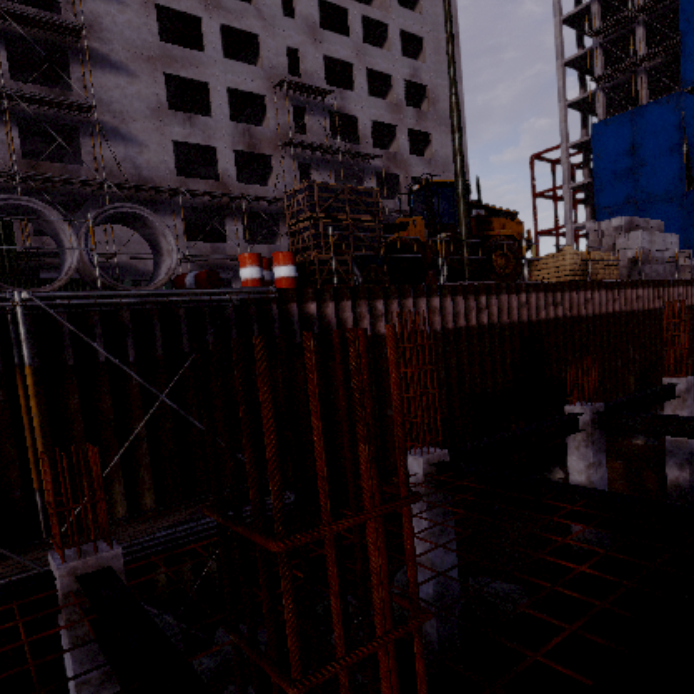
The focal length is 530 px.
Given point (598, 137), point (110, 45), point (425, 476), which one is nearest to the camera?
point (425, 476)

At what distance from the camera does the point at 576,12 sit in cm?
5183

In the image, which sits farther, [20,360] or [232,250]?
[232,250]

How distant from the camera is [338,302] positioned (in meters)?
13.1

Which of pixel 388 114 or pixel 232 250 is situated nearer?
pixel 232 250

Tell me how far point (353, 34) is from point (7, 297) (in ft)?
141

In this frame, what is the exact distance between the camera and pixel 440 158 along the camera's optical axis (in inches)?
1910

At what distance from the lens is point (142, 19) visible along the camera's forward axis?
113ft

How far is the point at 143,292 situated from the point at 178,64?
106 feet

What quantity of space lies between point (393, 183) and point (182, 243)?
2048cm

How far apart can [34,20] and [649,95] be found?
4954 centimetres

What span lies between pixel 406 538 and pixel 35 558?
8730mm

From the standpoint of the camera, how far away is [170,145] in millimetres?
35044

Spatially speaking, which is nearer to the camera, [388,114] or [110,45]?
[110,45]

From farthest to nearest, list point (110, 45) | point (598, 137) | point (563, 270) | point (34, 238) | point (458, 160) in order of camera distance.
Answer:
point (598, 137) > point (110, 45) > point (34, 238) > point (563, 270) > point (458, 160)

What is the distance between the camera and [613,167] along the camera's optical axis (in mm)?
47523

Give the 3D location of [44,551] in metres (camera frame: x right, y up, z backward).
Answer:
(-4.74, -3.27, -8.68)

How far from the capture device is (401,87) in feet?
151

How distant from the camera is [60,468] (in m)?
5.99

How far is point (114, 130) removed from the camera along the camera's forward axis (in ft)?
109

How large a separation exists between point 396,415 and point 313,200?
12.7 m

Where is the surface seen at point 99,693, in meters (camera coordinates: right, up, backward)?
(-2.58, -3.65, -5.61)

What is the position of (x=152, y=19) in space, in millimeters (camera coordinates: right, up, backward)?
(-11509, 19649, -34811)
